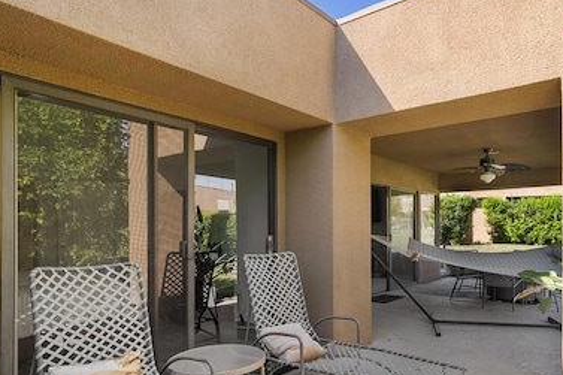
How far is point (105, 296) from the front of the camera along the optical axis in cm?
300

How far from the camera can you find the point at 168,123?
4.10 m

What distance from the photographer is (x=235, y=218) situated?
5.41 m

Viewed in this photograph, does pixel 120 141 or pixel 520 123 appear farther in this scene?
pixel 520 123

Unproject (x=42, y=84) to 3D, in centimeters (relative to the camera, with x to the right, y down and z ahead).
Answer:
(-172, -73, 341)

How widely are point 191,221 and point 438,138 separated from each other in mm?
4309

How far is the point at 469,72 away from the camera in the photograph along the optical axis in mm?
3627

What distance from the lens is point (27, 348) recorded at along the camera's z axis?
10.3 ft

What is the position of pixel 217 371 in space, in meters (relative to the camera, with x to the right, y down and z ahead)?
(-0.45, 1.34, 2.86)

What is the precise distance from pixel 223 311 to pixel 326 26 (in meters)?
3.62

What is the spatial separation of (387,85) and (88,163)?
290cm

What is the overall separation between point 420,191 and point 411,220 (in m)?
0.77

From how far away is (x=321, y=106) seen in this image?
14.9 feet

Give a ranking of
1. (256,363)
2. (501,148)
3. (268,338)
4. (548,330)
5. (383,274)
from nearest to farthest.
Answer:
(256,363)
(268,338)
(548,330)
(501,148)
(383,274)

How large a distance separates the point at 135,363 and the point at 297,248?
260 cm

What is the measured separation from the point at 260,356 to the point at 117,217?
171cm

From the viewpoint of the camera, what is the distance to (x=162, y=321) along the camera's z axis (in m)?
3.86

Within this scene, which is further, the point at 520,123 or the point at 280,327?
the point at 520,123

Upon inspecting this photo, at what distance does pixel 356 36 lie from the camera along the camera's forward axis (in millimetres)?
4638

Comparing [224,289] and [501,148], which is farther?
[501,148]

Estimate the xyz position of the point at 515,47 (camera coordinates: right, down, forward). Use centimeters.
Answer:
(207, -123, 337)

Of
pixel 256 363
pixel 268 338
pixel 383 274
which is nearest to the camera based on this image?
pixel 256 363

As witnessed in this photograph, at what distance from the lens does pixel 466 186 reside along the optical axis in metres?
10.9
